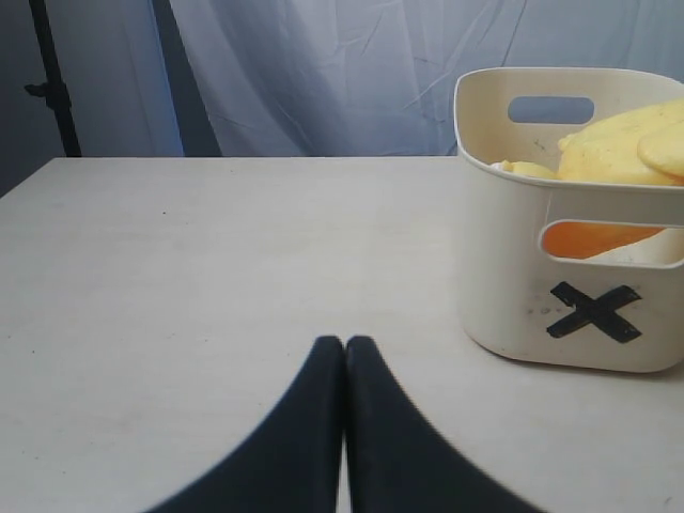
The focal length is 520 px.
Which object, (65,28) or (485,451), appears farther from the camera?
(65,28)

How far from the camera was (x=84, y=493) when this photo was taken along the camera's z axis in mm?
301

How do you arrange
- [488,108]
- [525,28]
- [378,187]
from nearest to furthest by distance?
1. [488,108]
2. [378,187]
3. [525,28]

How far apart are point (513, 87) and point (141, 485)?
0.432 meters

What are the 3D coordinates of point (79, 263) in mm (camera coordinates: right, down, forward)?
(-248, 29, 505)

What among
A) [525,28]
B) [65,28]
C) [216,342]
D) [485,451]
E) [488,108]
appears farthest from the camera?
[65,28]

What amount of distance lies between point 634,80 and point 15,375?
543 millimetres

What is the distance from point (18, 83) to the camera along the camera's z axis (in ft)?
3.327

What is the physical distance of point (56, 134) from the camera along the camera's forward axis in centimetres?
105.4

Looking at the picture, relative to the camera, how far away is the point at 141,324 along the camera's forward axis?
42.6 centimetres

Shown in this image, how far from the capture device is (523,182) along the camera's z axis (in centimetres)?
30.0

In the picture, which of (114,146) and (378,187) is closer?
(378,187)

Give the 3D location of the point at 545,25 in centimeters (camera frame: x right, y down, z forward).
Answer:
(30.7, -31.0, 79.3)

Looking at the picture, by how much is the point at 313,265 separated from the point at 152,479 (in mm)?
231

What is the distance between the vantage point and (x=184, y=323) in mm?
425

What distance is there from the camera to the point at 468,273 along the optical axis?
371mm

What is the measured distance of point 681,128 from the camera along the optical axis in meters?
0.327

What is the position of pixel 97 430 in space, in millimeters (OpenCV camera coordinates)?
(-154, 126, 338)

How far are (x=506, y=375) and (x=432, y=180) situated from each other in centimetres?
32.4

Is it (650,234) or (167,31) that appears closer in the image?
(650,234)

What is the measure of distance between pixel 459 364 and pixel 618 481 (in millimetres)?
115

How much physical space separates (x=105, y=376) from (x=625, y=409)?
0.353m

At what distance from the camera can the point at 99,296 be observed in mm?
458
